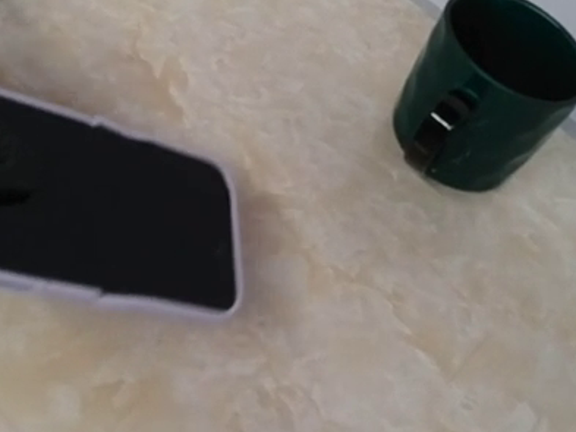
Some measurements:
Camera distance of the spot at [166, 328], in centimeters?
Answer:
33.0 centimeters
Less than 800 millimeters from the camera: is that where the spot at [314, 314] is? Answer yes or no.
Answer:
Yes
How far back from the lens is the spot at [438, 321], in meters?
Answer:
0.377 meters
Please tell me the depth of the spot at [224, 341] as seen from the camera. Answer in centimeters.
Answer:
33.5 centimeters
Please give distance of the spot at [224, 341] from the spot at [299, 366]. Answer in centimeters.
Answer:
3.6 centimeters
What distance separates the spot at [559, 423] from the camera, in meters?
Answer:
0.364 meters
